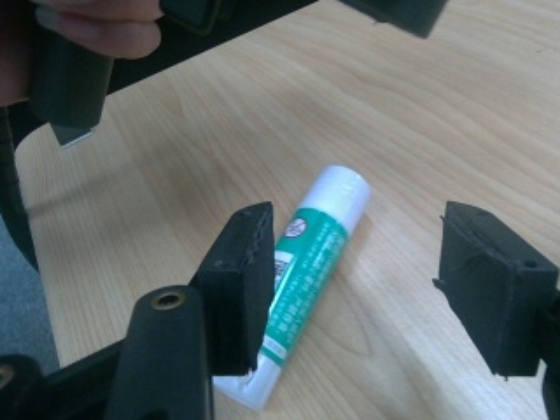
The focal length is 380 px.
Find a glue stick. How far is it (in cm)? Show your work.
Location: (310, 280)
Opposite edges: (232, 398), (349, 171)
Span in pixels = √((349 - 232)² + (398 - 171)²) = 255 px
Real span ≈ 9.5 cm
Depth = focal length × real span / span in pixels = 380 × 9.5 / 255 = 14.2 cm
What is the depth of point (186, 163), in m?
0.22
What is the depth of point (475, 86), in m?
0.23
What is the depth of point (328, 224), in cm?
14.7
